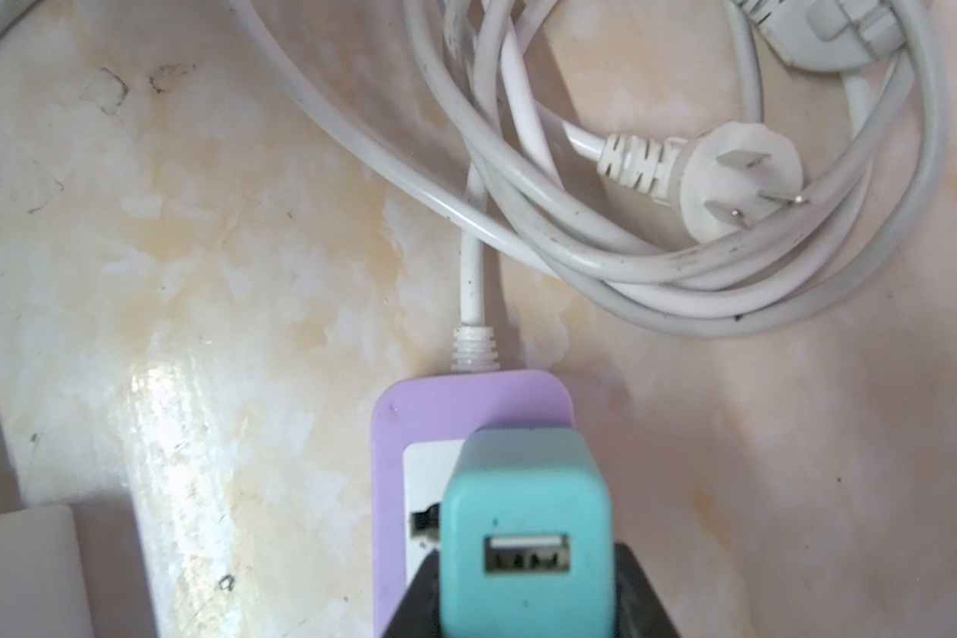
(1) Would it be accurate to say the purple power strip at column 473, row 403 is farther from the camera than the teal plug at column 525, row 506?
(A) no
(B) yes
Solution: B
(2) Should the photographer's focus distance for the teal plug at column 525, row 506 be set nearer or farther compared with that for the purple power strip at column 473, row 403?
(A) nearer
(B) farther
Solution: A
